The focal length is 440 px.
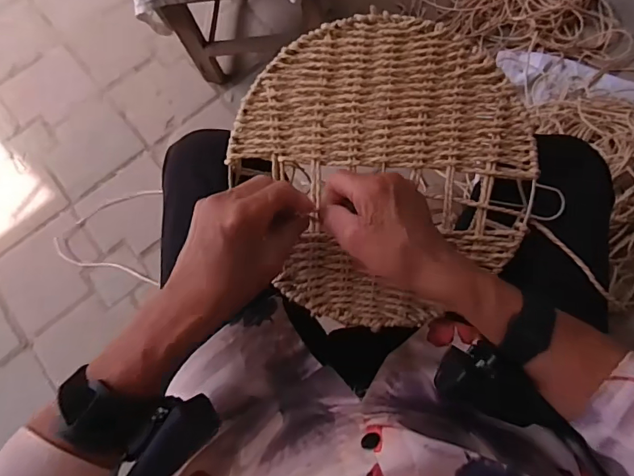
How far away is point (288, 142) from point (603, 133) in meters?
0.760

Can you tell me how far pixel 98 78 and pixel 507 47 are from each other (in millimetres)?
1043

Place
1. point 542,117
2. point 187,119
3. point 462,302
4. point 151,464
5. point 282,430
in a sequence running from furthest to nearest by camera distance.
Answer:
point 187,119, point 542,117, point 282,430, point 151,464, point 462,302

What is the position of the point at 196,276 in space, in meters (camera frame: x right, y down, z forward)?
(-0.081, 0.024, 0.326)

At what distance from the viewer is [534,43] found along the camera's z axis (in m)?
0.998

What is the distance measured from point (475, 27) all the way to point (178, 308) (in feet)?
3.420

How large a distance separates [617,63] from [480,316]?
3.442 feet

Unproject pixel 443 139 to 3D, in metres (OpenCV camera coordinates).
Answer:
(0.118, -0.092, 0.394)

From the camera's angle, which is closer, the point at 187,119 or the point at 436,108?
the point at 436,108

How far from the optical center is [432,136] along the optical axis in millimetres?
394

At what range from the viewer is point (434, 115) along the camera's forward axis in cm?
39.2

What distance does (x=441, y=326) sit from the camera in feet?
1.521

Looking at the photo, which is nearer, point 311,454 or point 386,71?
point 311,454

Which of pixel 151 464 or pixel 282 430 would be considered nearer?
pixel 151 464

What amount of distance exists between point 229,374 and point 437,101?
309 millimetres

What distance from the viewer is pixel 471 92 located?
0.389 metres

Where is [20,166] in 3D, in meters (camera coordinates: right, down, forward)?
(-0.696, -0.178, 1.134)

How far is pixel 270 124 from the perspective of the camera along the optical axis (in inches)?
16.28

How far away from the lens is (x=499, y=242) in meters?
0.393

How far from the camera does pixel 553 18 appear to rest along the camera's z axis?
99.9 cm

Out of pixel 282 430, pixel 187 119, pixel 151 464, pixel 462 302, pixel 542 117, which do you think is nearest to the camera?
pixel 462 302

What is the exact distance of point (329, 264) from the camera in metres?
0.412

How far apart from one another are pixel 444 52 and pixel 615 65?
900mm
